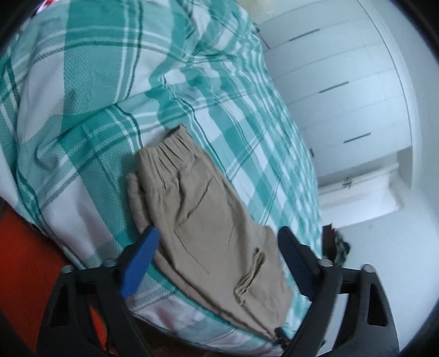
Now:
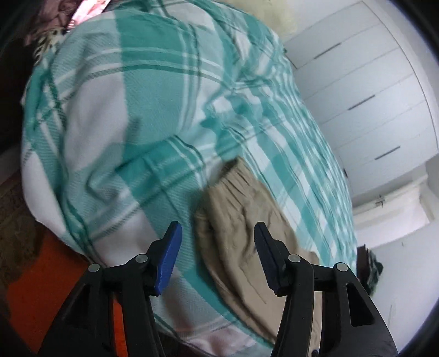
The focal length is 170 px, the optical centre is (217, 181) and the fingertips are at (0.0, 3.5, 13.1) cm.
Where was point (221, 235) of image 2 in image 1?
[150, 196]
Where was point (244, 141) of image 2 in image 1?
[192, 111]
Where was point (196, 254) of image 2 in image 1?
[126, 215]
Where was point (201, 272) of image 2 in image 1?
[132, 233]
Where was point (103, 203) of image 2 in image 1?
[48, 172]
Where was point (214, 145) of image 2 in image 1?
[156, 114]
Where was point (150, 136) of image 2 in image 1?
[85, 106]
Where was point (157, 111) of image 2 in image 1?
[91, 82]
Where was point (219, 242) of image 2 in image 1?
[148, 202]
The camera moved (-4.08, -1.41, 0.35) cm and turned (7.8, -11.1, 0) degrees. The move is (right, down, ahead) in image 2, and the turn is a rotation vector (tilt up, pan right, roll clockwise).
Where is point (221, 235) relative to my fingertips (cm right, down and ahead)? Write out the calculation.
Match in image 1: (150, 196)
Lens distortion: too large to triangulate
Depth ≈ 16.0 cm
Right of the camera ≈ 0.4 cm
Down from the camera ≈ 5.3 cm
From the fingertips = (right, down, depth) - fingertips = (0.4, 5.3, 16.0) - (0.0, 3.5, 13.1) = (0.4, 1.8, 2.9) cm
Between the fingers? no
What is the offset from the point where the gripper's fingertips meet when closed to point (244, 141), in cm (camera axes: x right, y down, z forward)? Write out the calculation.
Match in image 1: (192, 111)
Lens distortion: too large to triangulate
Depth ≈ 34.4 cm
Right of the camera ≈ 5.7 cm
Down from the camera ≈ -8.4 cm
From the fingertips = (right, down, depth) - fingertips = (5.7, -8.4, 34.4) - (0.0, 3.5, 13.1) = (5.7, -11.9, 21.3) cm
Between the fingers? no
